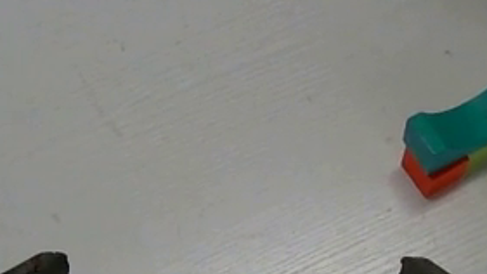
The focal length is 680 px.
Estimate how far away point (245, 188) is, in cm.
39.4
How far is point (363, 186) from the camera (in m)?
0.387
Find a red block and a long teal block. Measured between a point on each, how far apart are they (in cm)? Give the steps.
Red block: pixel (430, 184), depth ≈ 36.5 cm
Long teal block: pixel (442, 137), depth ≈ 34.3 cm
Offset across the image ≈ 2.3 cm
Depth offset = 36.5 - 34.3 = 2.2 cm
Distance = √(offset across the image² + depth offset²) = √(2.3² + 2.2²) = 3.2 cm
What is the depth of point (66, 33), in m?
0.447
